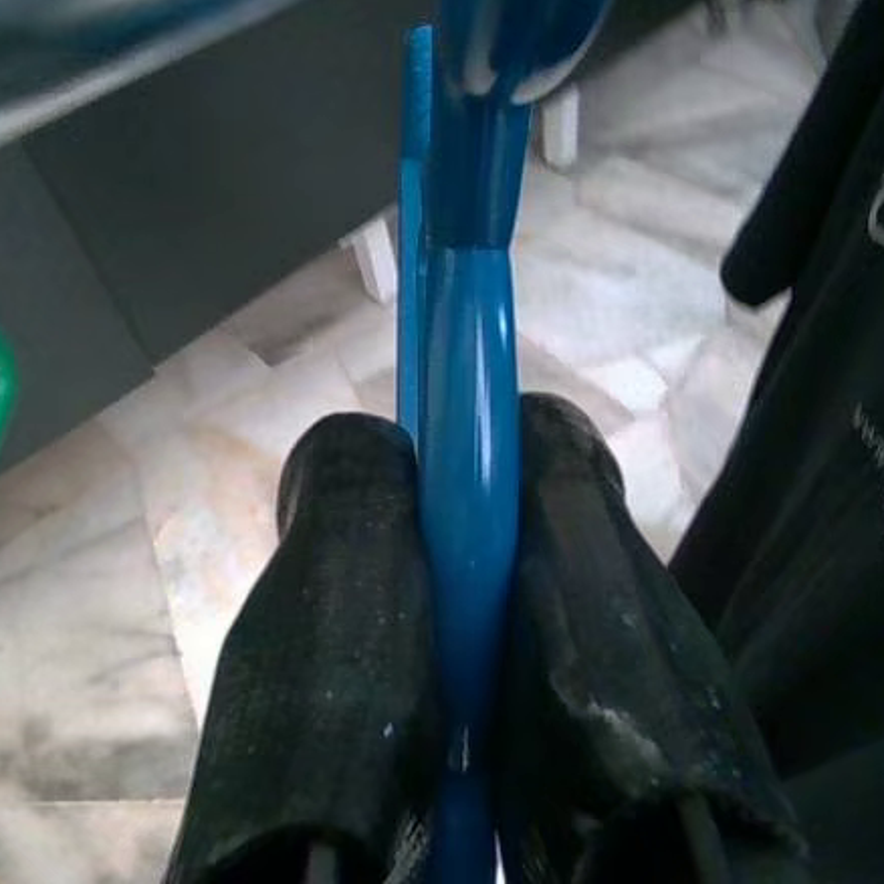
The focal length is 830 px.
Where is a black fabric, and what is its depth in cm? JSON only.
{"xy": [303, 656], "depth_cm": 5.9}
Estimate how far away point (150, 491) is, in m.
1.05
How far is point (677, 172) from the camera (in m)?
1.26
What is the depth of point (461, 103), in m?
0.07
